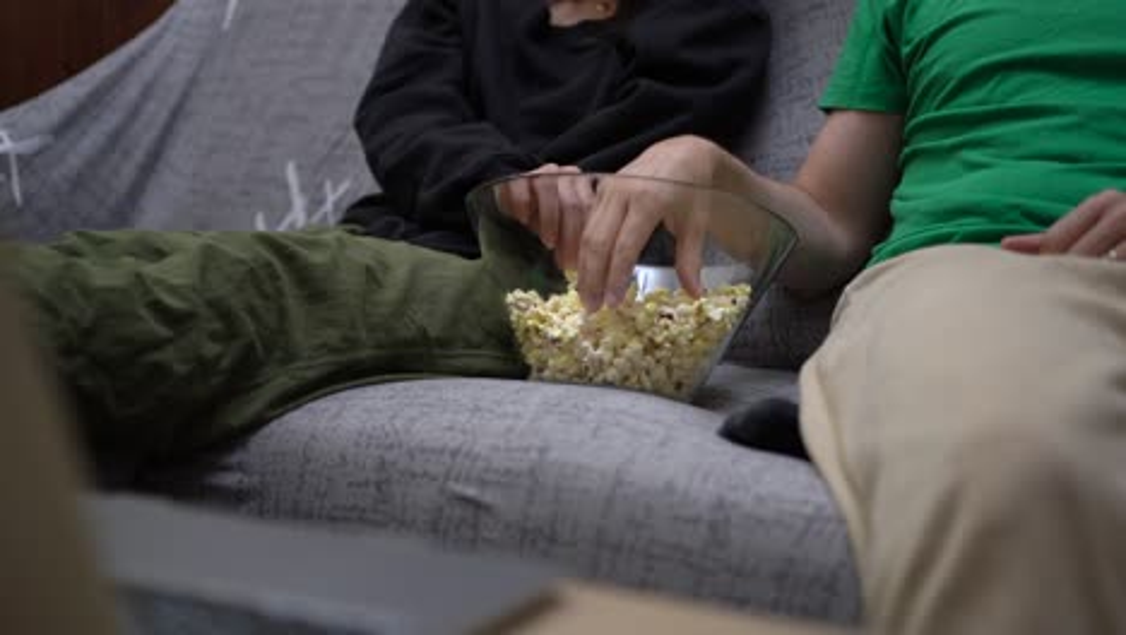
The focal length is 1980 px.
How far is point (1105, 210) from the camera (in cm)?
137.0
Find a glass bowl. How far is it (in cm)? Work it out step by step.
Location: (655, 292)
Edges: (482, 256), (761, 297)
Span in the image = sqrt((761 - 482)^2 + (297 - 256)^2) = 282 px
True span: about 22.0 cm
Distance from the camera = focal length * true span / span in the image = 1980 * 22.0 / 282 = 154.5 cm
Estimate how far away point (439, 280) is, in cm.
159.9
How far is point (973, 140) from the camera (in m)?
1.576
